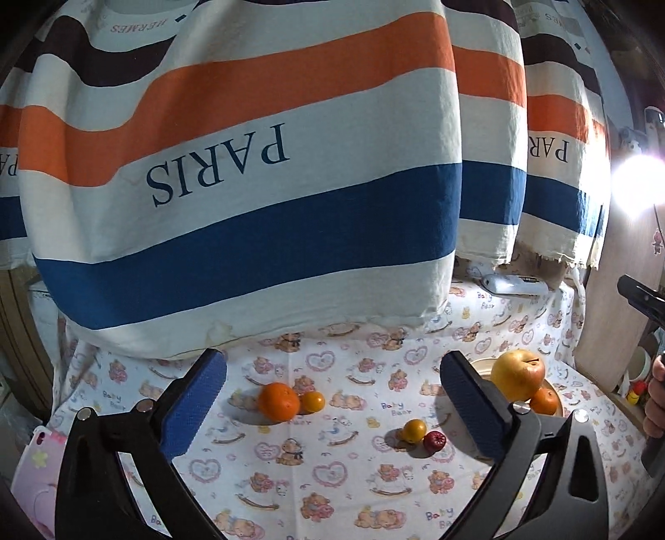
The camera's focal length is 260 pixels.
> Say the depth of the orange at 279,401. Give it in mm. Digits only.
261
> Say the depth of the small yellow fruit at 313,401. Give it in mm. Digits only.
287
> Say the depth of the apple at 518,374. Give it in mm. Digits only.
260
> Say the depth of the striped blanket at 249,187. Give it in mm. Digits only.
187
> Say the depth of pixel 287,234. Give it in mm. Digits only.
197
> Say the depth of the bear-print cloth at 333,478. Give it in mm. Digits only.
202
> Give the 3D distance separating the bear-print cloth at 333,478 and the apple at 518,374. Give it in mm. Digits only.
269
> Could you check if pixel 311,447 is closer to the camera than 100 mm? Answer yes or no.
no
